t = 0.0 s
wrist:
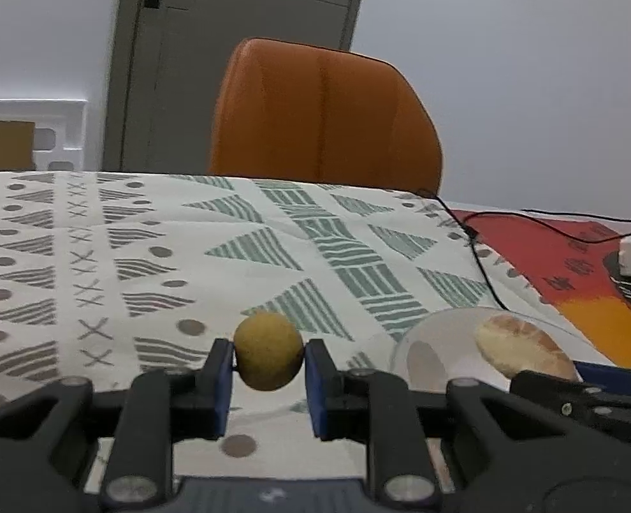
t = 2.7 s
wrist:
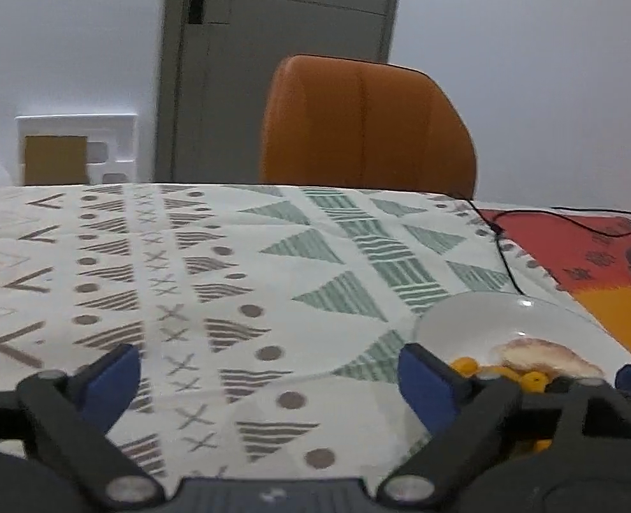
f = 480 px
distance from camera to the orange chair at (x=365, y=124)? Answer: The depth is 0.896 m.
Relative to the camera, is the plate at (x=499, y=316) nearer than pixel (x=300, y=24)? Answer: Yes.
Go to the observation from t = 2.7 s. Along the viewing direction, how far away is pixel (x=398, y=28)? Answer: I'd say 1.678 m.
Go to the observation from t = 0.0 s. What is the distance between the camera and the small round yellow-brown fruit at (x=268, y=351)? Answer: The camera is 0.145 m from the small round yellow-brown fruit at (x=268, y=351).
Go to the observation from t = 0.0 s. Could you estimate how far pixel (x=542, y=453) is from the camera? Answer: The camera is 0.066 m from pixel (x=542, y=453).
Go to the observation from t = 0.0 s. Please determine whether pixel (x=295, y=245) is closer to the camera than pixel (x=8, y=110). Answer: Yes.
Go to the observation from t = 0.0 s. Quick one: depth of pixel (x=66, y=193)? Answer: The depth is 0.401 m.
